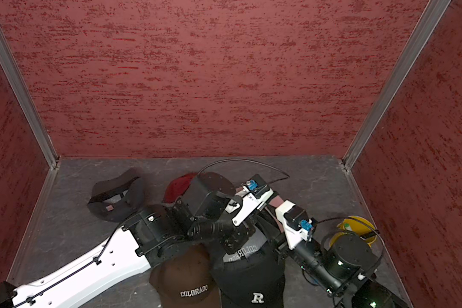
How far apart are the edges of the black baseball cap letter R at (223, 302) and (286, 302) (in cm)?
18.1
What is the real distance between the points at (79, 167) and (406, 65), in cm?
115.4
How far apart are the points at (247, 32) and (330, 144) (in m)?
0.573
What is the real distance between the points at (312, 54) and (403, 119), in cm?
35.6
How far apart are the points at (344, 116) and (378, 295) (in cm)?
77.7
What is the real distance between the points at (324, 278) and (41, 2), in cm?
95.1
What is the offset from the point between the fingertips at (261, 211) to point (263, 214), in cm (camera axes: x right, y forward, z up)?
-0.2, -2.5, -0.3
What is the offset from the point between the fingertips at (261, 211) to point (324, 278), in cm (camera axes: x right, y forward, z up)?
8.6, -11.1, -10.9
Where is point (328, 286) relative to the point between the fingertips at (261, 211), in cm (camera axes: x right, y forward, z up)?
9.1, -11.5, -12.2
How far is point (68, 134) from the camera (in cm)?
117.4
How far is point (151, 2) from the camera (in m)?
0.815
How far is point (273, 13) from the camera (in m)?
0.838
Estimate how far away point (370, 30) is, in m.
0.881
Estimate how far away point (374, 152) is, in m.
1.122
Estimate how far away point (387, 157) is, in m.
1.041
